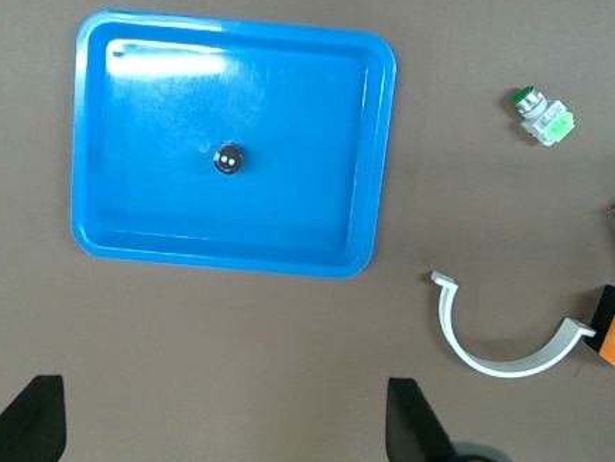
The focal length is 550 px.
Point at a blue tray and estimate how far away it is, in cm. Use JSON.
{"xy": [232, 139], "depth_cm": 60.7}
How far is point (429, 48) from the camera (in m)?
0.588
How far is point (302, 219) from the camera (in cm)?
62.3
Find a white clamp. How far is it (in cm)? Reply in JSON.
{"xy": [570, 331], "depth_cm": 63.0}
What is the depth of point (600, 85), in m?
0.594
